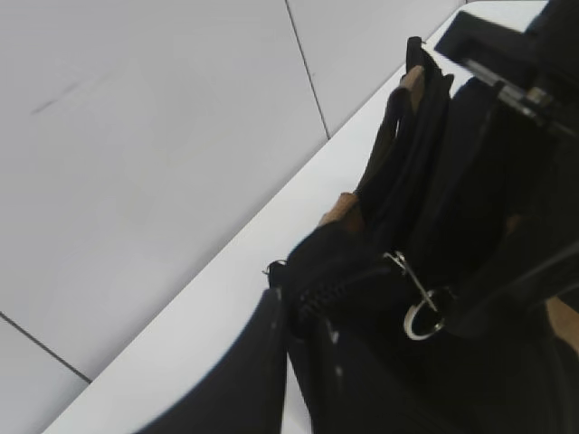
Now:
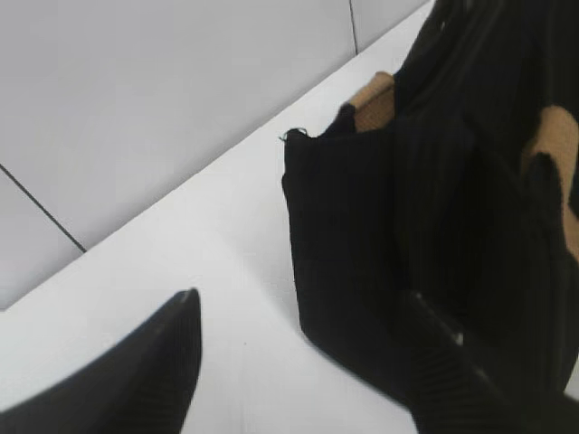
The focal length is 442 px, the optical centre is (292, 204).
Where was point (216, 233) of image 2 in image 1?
[219, 343]
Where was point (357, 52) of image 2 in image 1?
[329, 137]
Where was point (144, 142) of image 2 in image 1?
[136, 261]
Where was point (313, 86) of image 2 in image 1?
[292, 175]
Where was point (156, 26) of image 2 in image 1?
[136, 155]
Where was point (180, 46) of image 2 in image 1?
[161, 167]
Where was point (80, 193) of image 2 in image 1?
[78, 324]
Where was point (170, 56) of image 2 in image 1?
[153, 178]
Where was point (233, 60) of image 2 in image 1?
[213, 168]
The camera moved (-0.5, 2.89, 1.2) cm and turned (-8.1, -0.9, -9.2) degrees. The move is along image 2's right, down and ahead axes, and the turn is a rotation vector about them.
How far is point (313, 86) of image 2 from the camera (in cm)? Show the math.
Same point in image 1: (292, 175)
Lens distortion: small
Without the rotation = (292, 175) rotated by (8.1, 0.9, 9.2) degrees = (309, 112)
Parallax in y = 112 - 86 = 26 px
Pixels from centre = 112 - 204 = -92 px
Depth = (focal length × move down - pixels from centre × move ahead) / parallax = (442 × 2.89 - (-92) × 1.2) / 26 = (1277.38 - (-110.4)) / 26 = 1387.78 / 26 = 53.4 cm
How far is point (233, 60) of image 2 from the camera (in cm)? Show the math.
Same point in image 1: (213, 168)
Lens distortion: small
Without the rotation = (213, 168) rotated by (8.1, 0.9, 9.2) degrees = (230, 92)
Parallax in y = 92 - 60 = 32 px
Pixels from centre = 92 - 204 = -112 px
Depth = (focal length × move down - pixels from centre × move ahead) / parallax = (442 × 2.89 - (-112) × 1.2) / 32 = (1277.38 - (-134.4)) / 32 = 1411.78 / 32 = 44.1 cm
